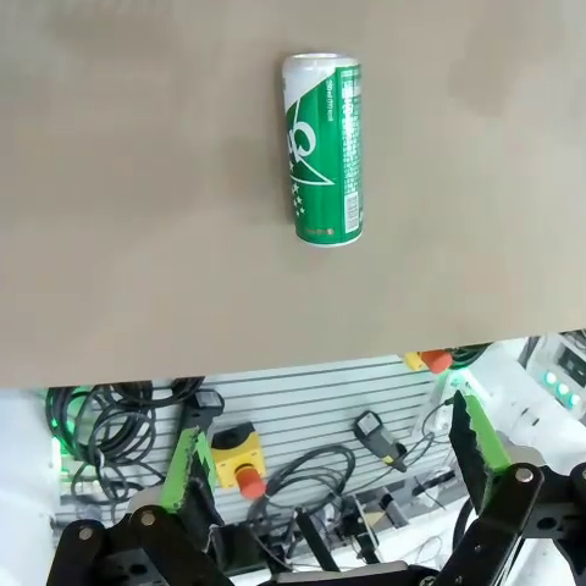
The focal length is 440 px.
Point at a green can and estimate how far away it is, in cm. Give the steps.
Position in the image: (324, 149)
Edges: (288, 151), (361, 148)
Apparent span = √((361 - 288)² + (151 - 148)²) = 73 px
Real span ≈ 5.0 cm
Distance from the camera = focal length · real span / apparent span = 440 · 5.0 / 73 = 30.1 cm
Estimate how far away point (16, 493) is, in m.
0.369
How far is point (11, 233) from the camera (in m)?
0.265
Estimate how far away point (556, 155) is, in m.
0.440
